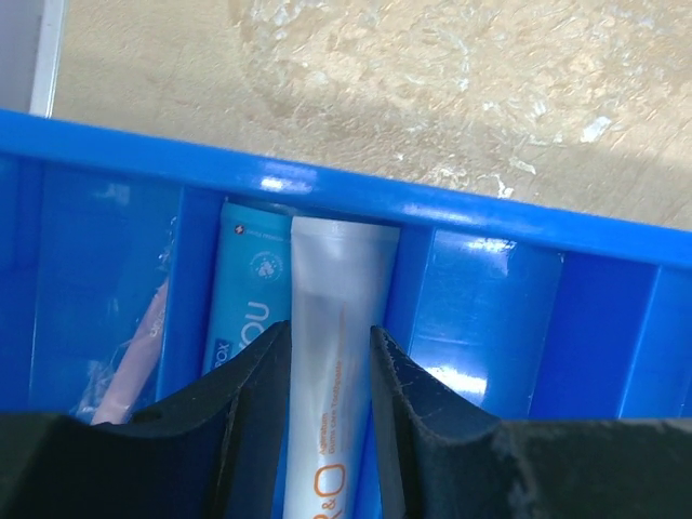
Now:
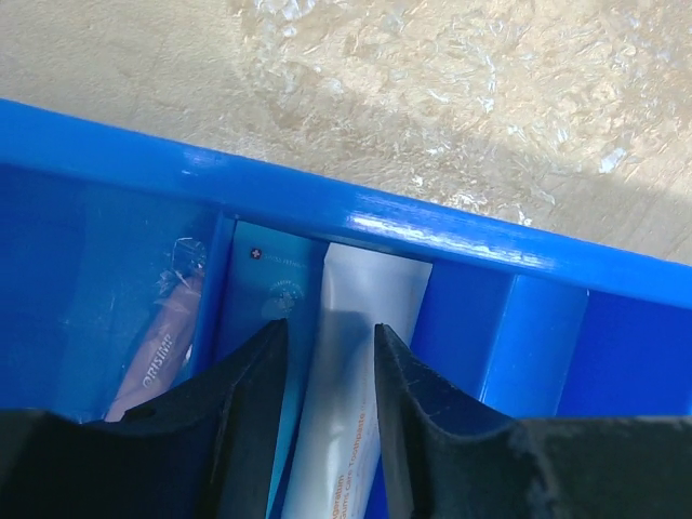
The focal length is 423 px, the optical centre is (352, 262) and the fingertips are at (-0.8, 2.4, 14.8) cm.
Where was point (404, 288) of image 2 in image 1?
[374, 253]
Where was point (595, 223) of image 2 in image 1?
[580, 191]
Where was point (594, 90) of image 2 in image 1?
[571, 63]
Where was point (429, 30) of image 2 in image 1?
[404, 22]
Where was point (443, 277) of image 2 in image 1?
[409, 237]
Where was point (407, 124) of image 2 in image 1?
[386, 107]
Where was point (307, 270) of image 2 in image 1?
[284, 242]
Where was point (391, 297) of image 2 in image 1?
[362, 263]
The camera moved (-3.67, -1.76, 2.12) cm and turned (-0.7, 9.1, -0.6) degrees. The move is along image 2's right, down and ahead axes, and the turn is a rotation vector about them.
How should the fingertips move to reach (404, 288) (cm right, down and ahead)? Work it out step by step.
Same point in image 1: (374, 253)
Lens distortion: small
With the camera's turn undone = (374, 253) rotated by (0.7, -9.1, 0.6) degrees = (307, 248)
Disparity in x = 307 - 404 = -97 px
Pixels from centre = 307 - 352 = -45 px
Depth = (focal length * move right - pixels from centre * move ahead) / disparity = (423 * (-3.67) - (-45) * 2.12) / (-97) = (-1552.41 - (-95.4)) / (-97) = -1457.01 / (-97) = 15.0 cm
Right of the camera = (x - centre x) * depth / focal length = (404 - 352) * 15.0 / 423 = 1.8 cm
Down from the camera = (y - centre y) * depth / focal length = (288 - 262) * 15.0 / 423 = 0.9 cm
Offset = (right, down, depth) - fingertips = (1.8, 0.9, 15.0) - (-0.8, 2.4, 14.8) = (2.6, -1.5, 0.2) cm
If I closed now, would that point be between the fingertips? maybe
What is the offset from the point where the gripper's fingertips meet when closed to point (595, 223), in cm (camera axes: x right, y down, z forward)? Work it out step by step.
Same point in image 1: (580, 191)
Lens distortion: small
With the camera's turn undone = (580, 191) rotated by (0.7, -9.1, 0.6) degrees = (501, 193)
Disparity in x = 501 - 595 = -94 px
Pixels from centre = 501 - 352 = 149 px
Depth = (focal length * move right - pixels from centre * move ahead) / disparity = (423 * (-3.67) - 149 * 2.12) / (-94) = (-1552.41 - 315.88) / (-94) = -1868.29 / (-94) = 19.9 cm
Right of the camera = (x - centre x) * depth / focal length = (595 - 352) * 19.9 / 423 = 11.4 cm
Down from the camera = (y - centre y) * depth / focal length = (223 - 262) * 19.9 / 423 = -1.8 cm
Offset = (right, down, depth) - fingertips = (11.4, -1.8, 19.9) - (-0.8, 2.4, 14.8) = (12.2, -4.2, 5.1) cm
If I closed now, would that point be between the fingertips? no
